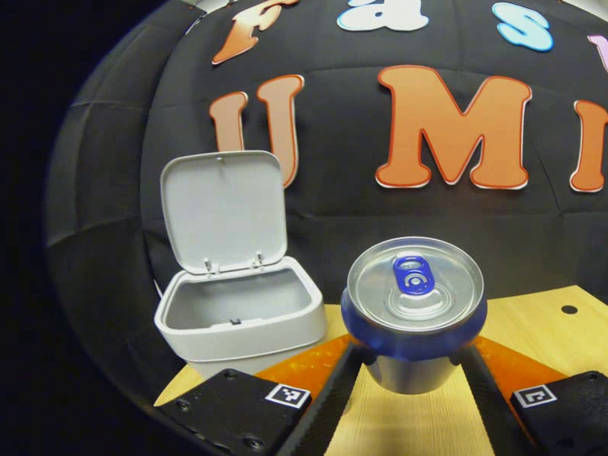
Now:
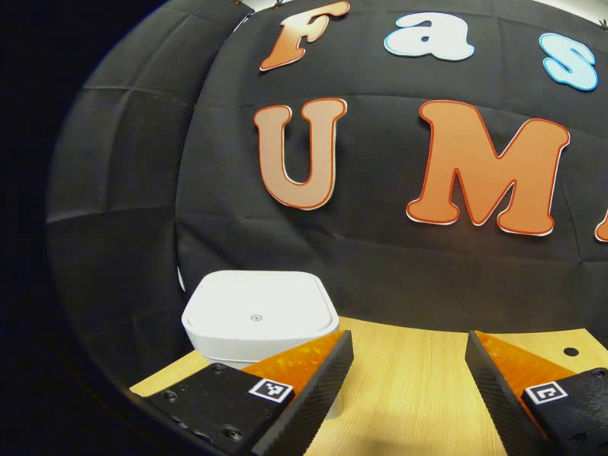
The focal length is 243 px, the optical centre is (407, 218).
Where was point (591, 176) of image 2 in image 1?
[558, 128]
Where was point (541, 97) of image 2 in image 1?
[498, 58]
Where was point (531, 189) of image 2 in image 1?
[500, 142]
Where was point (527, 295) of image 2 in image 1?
[512, 254]
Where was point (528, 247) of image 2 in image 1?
[505, 201]
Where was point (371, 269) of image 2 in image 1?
[348, 241]
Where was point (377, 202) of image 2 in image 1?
[344, 172]
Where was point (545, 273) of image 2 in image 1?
[526, 230]
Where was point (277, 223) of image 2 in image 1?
hidden
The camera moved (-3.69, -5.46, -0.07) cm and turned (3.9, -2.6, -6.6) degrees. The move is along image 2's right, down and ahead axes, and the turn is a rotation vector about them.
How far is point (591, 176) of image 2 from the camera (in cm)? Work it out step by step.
Match in image 1: (558, 128)
Lens distortion: too large to triangulate
Depth: about 45.9 cm
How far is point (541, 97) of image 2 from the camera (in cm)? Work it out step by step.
Match in image 1: (498, 58)
Lens distortion: too large to triangulate
Depth: about 43.2 cm
